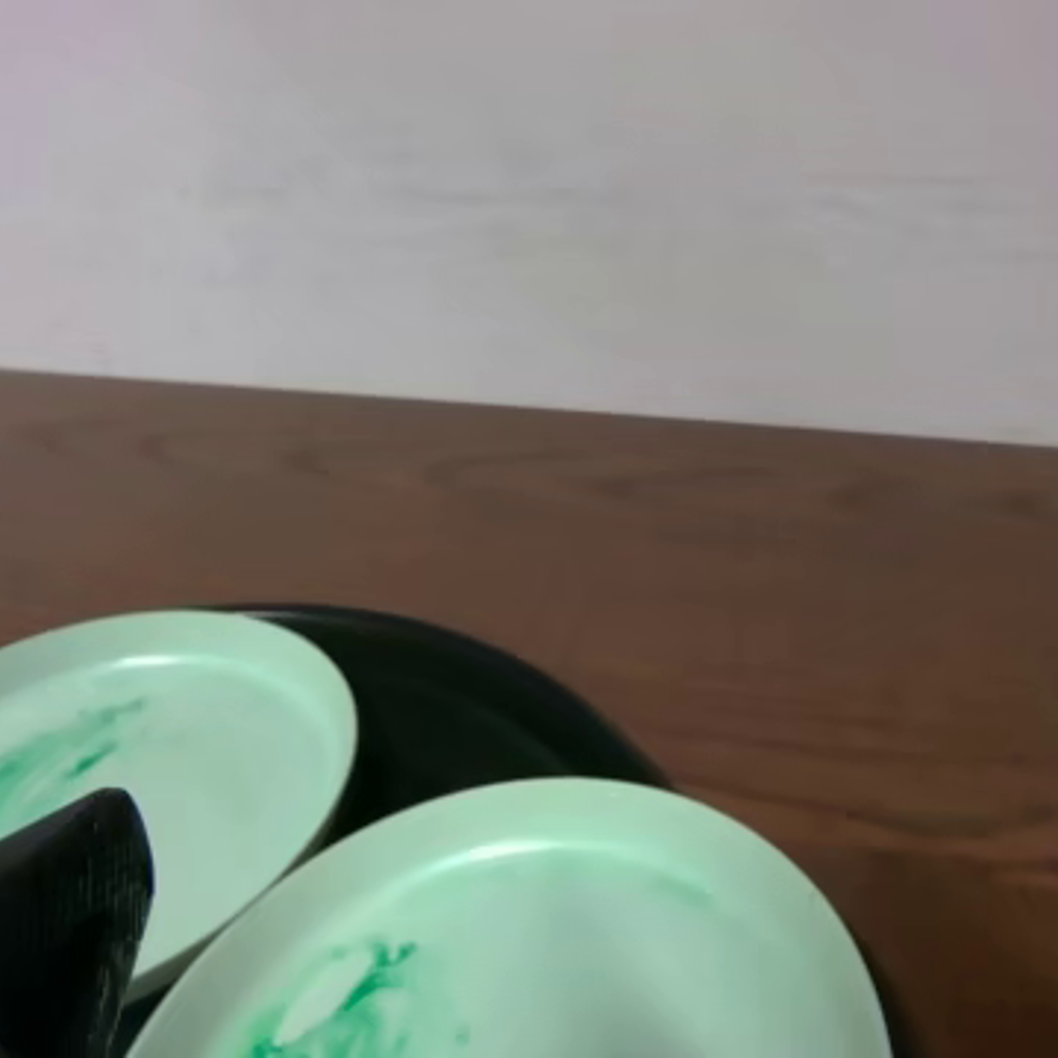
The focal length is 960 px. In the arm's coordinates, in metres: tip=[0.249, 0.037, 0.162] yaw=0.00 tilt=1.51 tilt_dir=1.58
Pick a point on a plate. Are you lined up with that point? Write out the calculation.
Plate: at (183, 706)
Spot straight below the gripper: below the image
Offset right in the image ≈ -0.172 m
Offset up in the image ≈ 0.222 m
Image right, in the arm's axes = (cos(yaw), sin(yaw)) = (cos(0.00), sin(0.00)) = (1.000, 0.000)
Image up, in the arm's axes = (-sin(yaw), cos(yaw)) = (0.000, 1.000)
Move = offset right × image right + offset up × image up = -0.172 × (1.000, 0.000) + 0.222 × (0.000, 1.000) = (-0.172, 0.222) m
New position = tip + move = (0.249, 0.037) + (-0.172, 0.222) = (0.077, 0.259) m
Distance to move = √((-0.172)² + 0.222²) = 0.281 m
Lined up (within 0.02 m)? 0.281 ≥ 0.02, so no
